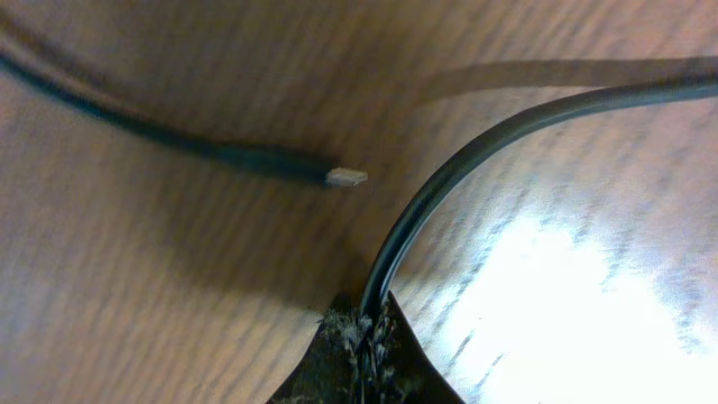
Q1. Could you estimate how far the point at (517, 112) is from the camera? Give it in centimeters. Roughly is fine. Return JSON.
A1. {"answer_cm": 8}

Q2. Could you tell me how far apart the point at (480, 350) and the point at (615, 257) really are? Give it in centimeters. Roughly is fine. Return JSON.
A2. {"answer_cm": 4}

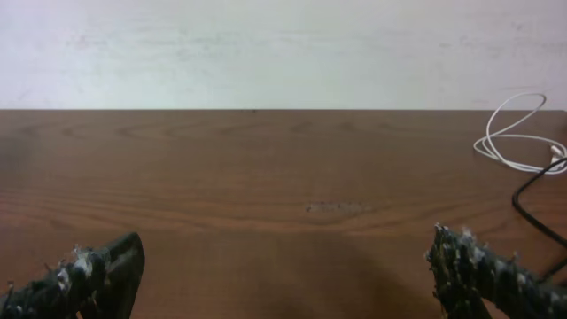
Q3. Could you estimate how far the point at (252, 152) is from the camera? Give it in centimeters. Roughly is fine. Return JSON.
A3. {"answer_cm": 47}

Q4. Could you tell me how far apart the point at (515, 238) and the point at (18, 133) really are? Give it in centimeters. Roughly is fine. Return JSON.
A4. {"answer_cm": 81}

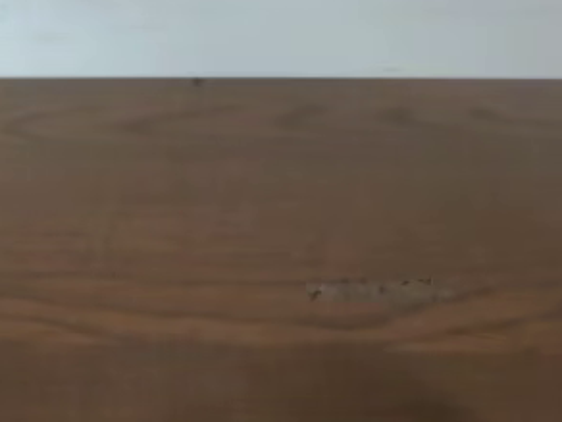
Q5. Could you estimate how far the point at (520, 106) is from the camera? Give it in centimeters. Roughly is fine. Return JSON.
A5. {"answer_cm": 56}

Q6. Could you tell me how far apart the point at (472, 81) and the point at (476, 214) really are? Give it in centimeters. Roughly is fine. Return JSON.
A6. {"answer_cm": 22}

